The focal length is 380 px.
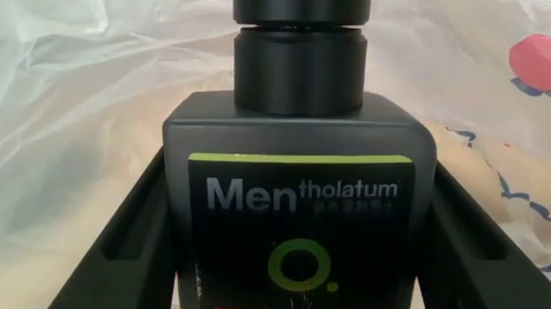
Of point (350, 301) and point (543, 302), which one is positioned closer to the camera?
point (543, 302)

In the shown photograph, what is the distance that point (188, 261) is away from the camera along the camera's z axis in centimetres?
8.9

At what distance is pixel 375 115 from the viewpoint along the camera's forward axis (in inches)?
3.40

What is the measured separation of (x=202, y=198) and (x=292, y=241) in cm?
2.3

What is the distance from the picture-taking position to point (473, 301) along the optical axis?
70 mm

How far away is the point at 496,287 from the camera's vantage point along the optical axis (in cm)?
7.0

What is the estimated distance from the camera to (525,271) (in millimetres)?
74

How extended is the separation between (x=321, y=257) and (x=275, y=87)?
4.1cm

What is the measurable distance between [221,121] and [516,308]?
0.216ft

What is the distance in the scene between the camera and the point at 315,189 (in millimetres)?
83

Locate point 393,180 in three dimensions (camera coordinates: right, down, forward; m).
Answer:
(0.026, 0.006, 0.083)

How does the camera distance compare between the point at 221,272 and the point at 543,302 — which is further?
the point at 221,272

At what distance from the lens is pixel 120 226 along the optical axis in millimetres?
83

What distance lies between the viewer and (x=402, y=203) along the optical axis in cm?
8.5

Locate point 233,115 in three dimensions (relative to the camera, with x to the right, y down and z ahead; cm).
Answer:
(-0.9, -0.9, 8.4)

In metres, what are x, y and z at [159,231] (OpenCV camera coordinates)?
(-0.026, 0.017, 0.082)

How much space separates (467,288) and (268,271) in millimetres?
42

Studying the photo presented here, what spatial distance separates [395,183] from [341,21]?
0.124 ft

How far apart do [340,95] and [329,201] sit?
0.024 meters

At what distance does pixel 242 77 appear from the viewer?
92 mm
